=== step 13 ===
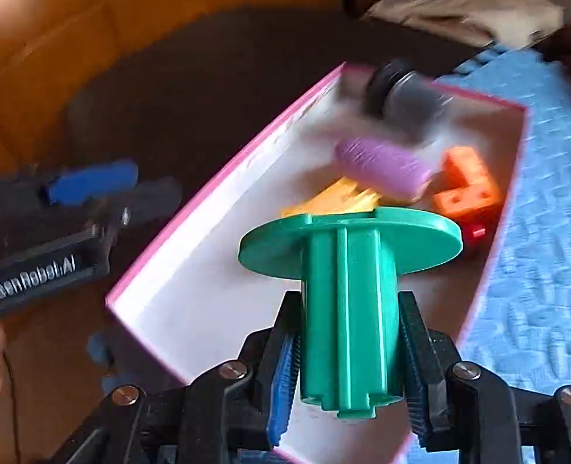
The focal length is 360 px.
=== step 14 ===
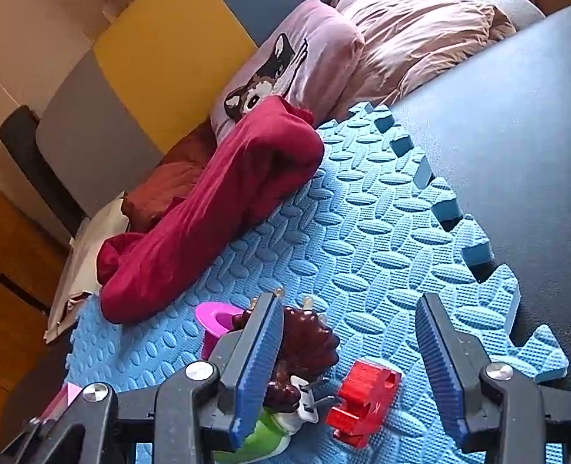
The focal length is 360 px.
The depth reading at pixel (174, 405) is 0.071 meters.
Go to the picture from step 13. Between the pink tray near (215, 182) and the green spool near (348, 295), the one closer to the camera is the green spool.
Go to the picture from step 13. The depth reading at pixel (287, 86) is 0.407 meters.
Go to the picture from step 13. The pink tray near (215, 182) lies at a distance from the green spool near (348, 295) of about 0.180 meters.
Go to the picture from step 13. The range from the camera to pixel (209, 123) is 0.392 meters.
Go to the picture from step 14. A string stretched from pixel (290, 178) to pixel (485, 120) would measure 0.177 meters.
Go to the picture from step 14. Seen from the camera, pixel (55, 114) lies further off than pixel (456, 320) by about 0.714 meters.
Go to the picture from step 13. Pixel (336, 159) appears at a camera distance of 0.246 meters.
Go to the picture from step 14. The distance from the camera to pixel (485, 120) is 0.258 meters.
